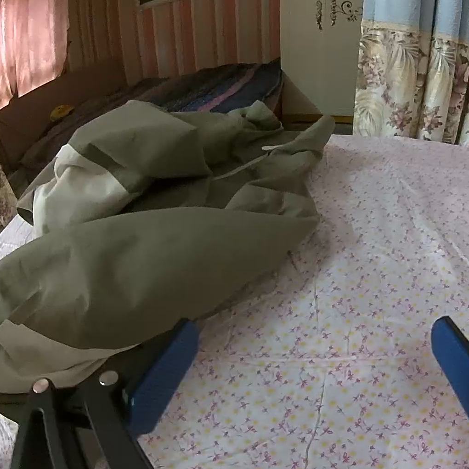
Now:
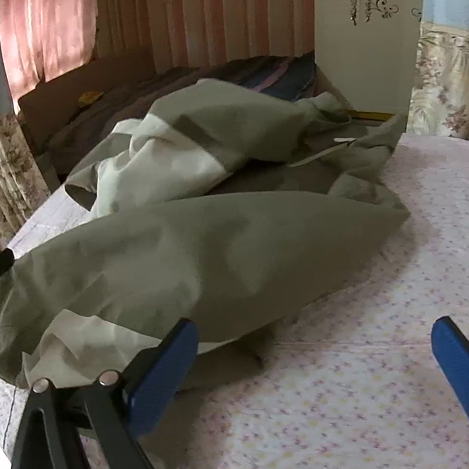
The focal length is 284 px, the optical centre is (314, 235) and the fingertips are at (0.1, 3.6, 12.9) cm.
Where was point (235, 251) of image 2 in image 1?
[123, 267]
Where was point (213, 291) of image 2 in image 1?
[101, 303]
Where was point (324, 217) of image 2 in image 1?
[213, 231]
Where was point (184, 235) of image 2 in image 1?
[85, 254]
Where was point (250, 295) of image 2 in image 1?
[131, 308]
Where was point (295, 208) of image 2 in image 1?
[183, 224]
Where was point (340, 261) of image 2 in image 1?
[229, 274]
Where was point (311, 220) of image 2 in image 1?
[197, 235]
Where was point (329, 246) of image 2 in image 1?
[214, 261]
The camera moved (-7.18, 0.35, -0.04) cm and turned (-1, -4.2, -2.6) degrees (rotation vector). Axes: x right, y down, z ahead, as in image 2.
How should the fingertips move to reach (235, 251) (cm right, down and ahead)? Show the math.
In image 1: (123, 267)
Lens distortion: too large to triangulate
Estimated depth: about 17.5 cm
Right of the camera = (x - centre x) * depth / focal length = (235 - 314) * 17.5 / 284 = -4.9 cm
Down from the camera = (y - centre y) * depth / focal length = (251 - 235) * 17.5 / 284 = 1.0 cm
Offset = (right, down, depth) - fingertips = (-4.9, 1.0, 17.5) - (0.1, 3.6, 12.9) = (-5.0, -2.6, 4.6) cm
If I closed now, would that point be between the fingertips? no
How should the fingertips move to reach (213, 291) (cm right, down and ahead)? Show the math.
In image 1: (101, 303)
Lens distortion: too large to triangulate
Estimated depth: about 15.5 cm
Right of the camera: about -5.8 cm
Down from the camera: about 3.2 cm
Offset = (right, down, depth) - fingertips = (-5.8, 3.2, 15.5) - (0.1, 3.6, 12.9) = (-5.9, -0.4, 2.6) cm
If I closed now, would that point be between the fingertips? no
